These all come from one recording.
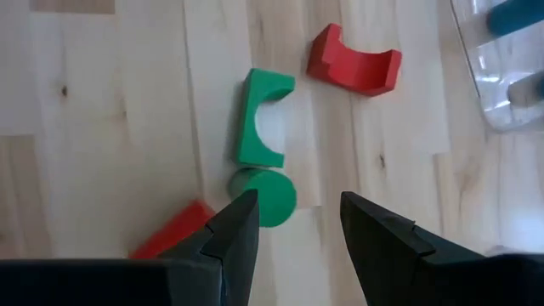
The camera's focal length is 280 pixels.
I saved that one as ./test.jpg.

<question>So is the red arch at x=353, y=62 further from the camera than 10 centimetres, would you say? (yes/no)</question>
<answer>yes</answer>
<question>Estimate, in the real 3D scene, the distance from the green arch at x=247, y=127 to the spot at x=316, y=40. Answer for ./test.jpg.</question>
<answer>About 9.2 centimetres.</answer>
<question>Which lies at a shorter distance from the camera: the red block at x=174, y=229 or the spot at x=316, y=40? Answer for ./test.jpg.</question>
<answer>The red block at x=174, y=229 is the nearer one.</answer>
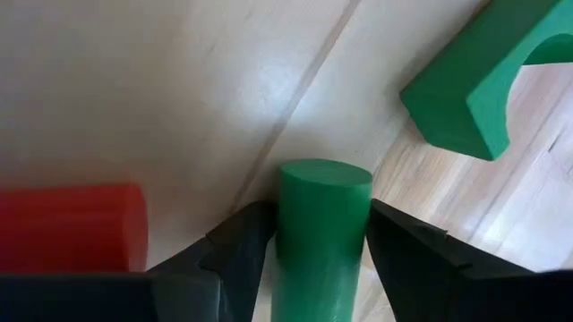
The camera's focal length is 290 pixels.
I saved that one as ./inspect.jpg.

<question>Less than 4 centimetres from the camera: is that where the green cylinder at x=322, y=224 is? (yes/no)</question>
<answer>no</answer>
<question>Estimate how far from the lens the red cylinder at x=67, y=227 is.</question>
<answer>About 6.4 centimetres.</answer>
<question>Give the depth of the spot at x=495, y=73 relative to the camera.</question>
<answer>That's 8.6 centimetres.</answer>
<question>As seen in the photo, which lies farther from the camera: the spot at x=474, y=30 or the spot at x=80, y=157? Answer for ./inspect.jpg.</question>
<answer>The spot at x=474, y=30 lies farther out.</answer>
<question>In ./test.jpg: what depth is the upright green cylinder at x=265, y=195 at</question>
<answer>Roughly 14.2 centimetres.</answer>
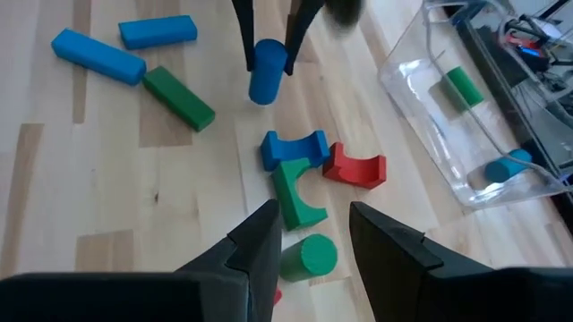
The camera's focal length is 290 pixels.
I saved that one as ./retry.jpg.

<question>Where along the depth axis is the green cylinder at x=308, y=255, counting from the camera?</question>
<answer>It's about 20.7 centimetres away.</answer>
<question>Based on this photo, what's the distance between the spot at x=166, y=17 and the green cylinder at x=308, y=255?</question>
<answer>Best guess: 31.0 centimetres.</answer>
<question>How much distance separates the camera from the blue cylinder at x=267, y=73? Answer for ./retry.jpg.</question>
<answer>The camera is 26.6 centimetres from the blue cylinder at x=267, y=73.</answer>
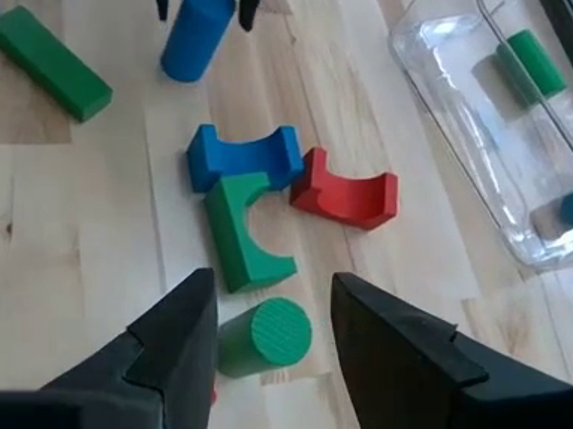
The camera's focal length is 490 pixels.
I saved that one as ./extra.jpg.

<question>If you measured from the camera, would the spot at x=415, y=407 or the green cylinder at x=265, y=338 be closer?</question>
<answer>The spot at x=415, y=407, I think.</answer>
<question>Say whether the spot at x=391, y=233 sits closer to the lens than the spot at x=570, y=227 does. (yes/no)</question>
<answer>yes</answer>
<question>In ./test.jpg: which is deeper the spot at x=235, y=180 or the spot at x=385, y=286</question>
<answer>My answer is the spot at x=235, y=180.</answer>
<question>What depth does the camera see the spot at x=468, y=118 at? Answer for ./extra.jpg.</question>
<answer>Estimated at 41.9 centimetres.</answer>
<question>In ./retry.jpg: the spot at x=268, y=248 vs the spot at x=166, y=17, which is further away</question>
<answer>The spot at x=166, y=17, it's more distant.</answer>
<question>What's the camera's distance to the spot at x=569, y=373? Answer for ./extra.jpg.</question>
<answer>It's roughly 35.8 centimetres from the lens.</answer>
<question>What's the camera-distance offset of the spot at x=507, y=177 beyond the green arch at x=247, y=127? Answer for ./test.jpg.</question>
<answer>It's 9.7 centimetres farther away.</answer>
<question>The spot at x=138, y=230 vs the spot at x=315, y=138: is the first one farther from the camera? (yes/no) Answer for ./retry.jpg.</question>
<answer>no</answer>
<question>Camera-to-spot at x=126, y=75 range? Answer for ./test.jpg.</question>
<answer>17.8 centimetres, roughly.</answer>
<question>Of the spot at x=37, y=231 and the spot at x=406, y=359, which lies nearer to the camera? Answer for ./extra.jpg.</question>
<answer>The spot at x=406, y=359, it seems.</answer>
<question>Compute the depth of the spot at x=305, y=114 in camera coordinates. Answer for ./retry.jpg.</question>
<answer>Estimated at 33.8 centimetres.</answer>
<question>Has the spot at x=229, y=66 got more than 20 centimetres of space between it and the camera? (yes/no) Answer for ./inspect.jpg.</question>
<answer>no</answer>
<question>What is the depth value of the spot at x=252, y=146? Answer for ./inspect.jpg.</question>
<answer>It's about 9.5 centimetres away.</answer>
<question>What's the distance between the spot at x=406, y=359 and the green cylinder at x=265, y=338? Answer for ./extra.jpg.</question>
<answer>Looks like 14.2 centimetres.</answer>
